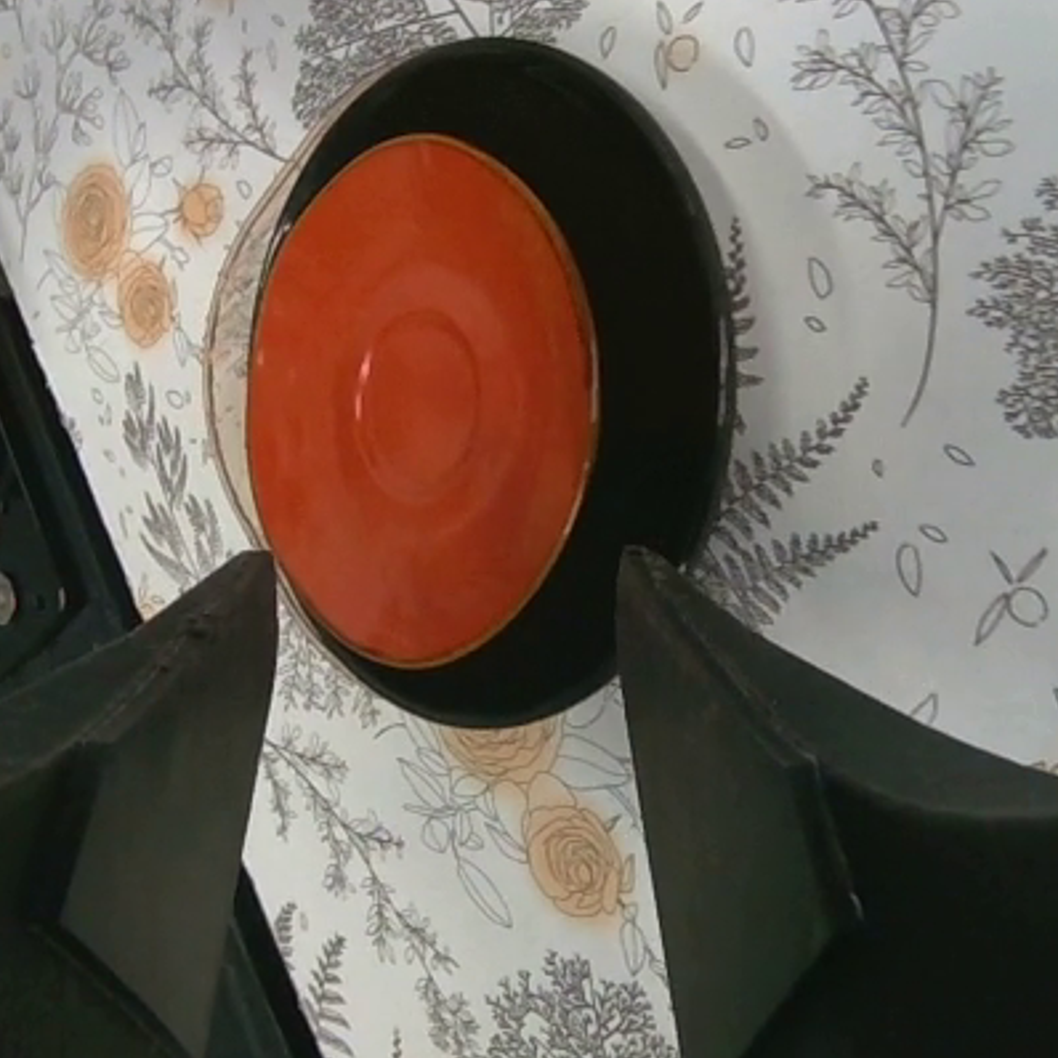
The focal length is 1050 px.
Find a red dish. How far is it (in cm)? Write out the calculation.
Pixel: (421, 386)
Endpoints: (422, 136), (422, 665)
Span in pixels = 665 - 136 = 529 px
Actual span ≈ 11.7 cm
Distance = focal length * actual span / span in pixels = 1050 * 11.7 / 529 = 23.2 cm
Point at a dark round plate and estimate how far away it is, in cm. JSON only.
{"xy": [522, 102], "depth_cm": 21.1}
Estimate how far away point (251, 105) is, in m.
0.308
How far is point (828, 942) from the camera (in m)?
0.062
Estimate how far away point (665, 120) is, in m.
0.228
